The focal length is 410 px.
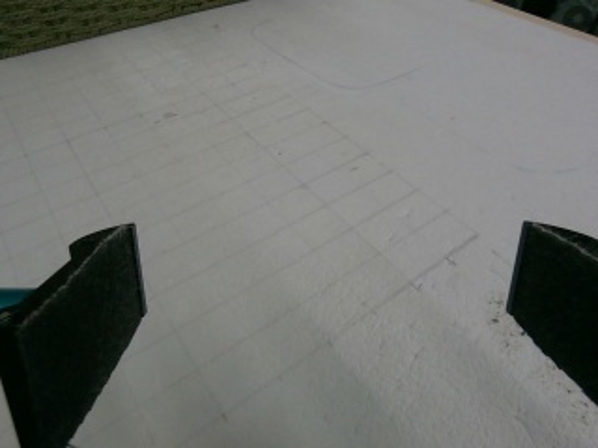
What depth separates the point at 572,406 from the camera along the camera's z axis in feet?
0.485

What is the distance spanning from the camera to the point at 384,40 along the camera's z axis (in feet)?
1.149

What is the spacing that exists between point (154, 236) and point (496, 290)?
0.521 ft

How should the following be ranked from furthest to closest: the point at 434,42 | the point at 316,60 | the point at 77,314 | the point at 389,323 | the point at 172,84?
1. the point at 434,42
2. the point at 316,60
3. the point at 172,84
4. the point at 389,323
5. the point at 77,314

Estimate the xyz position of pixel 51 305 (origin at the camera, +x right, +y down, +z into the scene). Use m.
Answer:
(-0.037, 0.012, 0.060)

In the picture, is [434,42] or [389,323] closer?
[389,323]

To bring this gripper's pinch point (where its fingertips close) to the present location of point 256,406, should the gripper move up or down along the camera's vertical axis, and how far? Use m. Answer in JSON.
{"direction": "down", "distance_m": 0.058}

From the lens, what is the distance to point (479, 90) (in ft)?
0.973

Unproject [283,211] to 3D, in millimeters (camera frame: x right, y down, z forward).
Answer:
(-8, -6, 209)

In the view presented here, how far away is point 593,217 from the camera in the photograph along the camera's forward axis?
0.213 m

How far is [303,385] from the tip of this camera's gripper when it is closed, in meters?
0.064

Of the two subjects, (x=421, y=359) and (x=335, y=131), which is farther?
(x=335, y=131)

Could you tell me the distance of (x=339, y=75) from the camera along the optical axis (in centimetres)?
30.7

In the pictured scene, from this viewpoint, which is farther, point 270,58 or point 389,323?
point 270,58

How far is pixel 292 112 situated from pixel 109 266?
21.2 centimetres

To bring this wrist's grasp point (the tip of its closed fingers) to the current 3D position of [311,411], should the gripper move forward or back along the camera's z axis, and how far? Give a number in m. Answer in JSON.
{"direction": "forward", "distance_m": 0.030}

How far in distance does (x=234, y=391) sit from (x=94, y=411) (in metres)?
0.049

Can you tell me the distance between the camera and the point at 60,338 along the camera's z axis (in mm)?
62

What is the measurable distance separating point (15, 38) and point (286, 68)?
217 mm

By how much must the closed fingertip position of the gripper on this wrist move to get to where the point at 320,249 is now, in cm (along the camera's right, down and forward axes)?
(0.6, 0.5, 8.0)

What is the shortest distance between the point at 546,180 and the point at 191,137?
0.208 meters

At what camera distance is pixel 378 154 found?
9.56 inches

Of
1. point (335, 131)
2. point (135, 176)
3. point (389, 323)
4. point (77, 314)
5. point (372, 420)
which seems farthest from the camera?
point (335, 131)

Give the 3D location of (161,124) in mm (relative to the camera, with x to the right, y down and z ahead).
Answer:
(-89, -65, 259)

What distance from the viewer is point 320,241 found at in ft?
0.644

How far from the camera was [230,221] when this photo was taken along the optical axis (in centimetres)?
20.3

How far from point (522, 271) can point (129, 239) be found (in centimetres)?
8.7
